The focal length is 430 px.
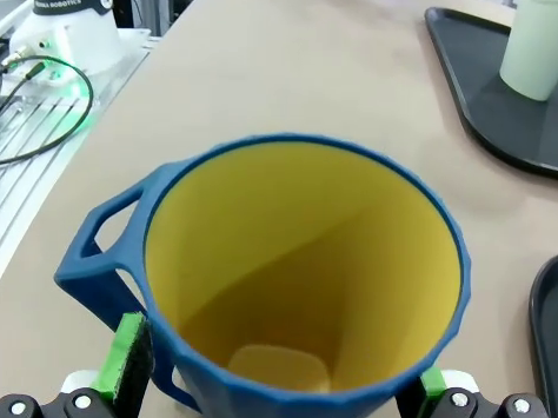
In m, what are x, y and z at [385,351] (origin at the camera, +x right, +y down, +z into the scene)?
(0.034, 0.045, 0.127)

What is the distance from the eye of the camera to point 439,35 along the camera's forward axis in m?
0.477

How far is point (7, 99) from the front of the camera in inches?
20.23

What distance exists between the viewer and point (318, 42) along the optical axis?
432 millimetres

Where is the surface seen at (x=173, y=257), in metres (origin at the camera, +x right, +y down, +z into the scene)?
(-0.029, 0.013, 0.114)

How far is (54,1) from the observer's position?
505mm

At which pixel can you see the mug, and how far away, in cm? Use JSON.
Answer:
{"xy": [290, 305], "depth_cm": 17.4}

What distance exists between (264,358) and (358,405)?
12.1cm

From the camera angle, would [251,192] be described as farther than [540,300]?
No

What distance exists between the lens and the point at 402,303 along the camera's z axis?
0.124 meters

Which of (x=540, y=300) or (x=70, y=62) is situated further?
(x=70, y=62)

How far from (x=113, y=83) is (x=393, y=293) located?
23.25 inches

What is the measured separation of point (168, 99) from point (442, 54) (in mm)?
285

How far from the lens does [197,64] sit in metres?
0.385

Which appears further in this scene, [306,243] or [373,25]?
[373,25]

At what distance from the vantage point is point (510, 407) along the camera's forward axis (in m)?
0.082

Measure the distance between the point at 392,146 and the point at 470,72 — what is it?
0.189 m

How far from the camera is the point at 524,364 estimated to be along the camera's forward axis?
19.8 cm
